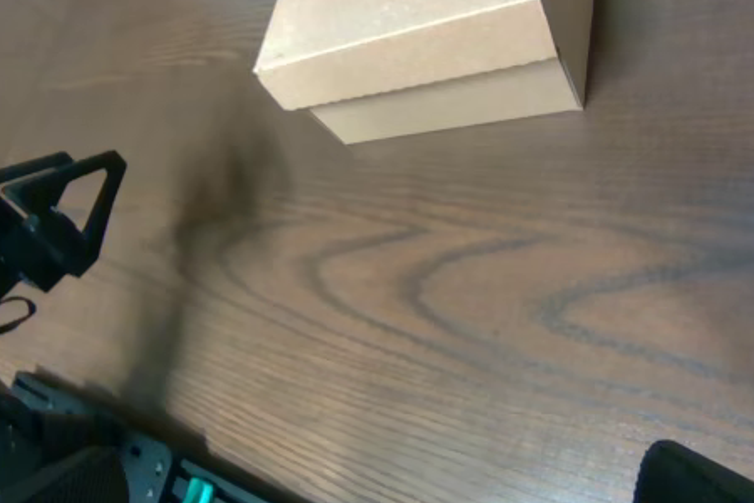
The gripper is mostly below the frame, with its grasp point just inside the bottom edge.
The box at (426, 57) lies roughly 11.0 in from the fingertips.
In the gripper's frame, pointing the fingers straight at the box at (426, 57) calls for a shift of 1.1 in right and 2.4 in up.
